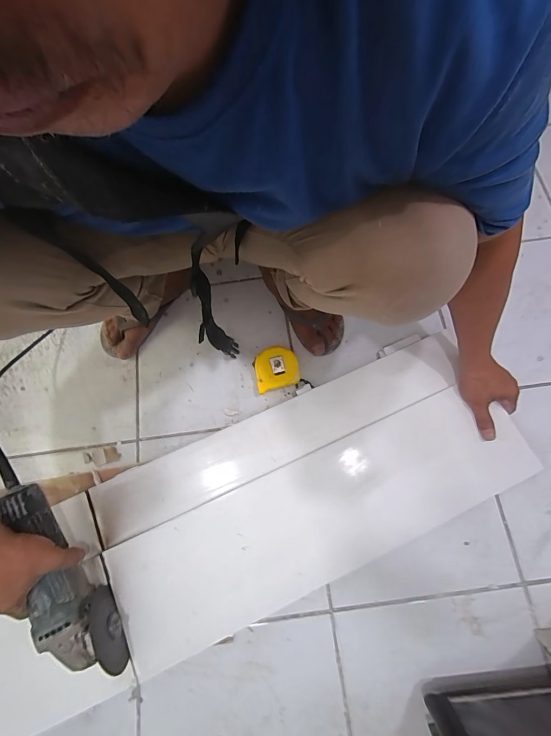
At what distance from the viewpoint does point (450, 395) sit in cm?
57.1

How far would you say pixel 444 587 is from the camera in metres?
0.510

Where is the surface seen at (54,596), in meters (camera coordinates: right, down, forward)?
(-0.273, 0.283, 0.414)

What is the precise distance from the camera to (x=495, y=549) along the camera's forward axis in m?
0.523

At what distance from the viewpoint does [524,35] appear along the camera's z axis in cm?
16.6

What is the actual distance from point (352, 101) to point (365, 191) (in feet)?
0.232

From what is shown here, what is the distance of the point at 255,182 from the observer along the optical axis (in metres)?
0.229

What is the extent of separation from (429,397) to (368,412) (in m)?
0.109

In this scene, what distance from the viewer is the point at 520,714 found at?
1.334 feet

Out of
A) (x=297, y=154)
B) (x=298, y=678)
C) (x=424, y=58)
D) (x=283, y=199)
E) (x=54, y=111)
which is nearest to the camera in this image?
(x=54, y=111)

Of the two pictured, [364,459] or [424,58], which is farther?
[364,459]

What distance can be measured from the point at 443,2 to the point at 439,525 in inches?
23.27

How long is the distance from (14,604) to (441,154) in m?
0.615

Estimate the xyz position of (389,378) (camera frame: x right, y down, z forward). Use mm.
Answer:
(201, 18, 591)

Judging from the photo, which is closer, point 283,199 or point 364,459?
point 283,199

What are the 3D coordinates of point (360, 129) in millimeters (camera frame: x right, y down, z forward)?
(51, -143, 201)

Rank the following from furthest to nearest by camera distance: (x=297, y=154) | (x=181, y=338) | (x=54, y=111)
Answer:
(x=181, y=338) > (x=297, y=154) > (x=54, y=111)

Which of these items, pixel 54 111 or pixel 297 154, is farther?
pixel 297 154

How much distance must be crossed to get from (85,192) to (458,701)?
26.63 inches

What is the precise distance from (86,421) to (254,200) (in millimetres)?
533

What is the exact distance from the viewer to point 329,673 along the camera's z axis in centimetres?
48.2

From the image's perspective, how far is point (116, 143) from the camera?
197 millimetres

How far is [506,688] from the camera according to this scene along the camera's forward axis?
44.8 cm
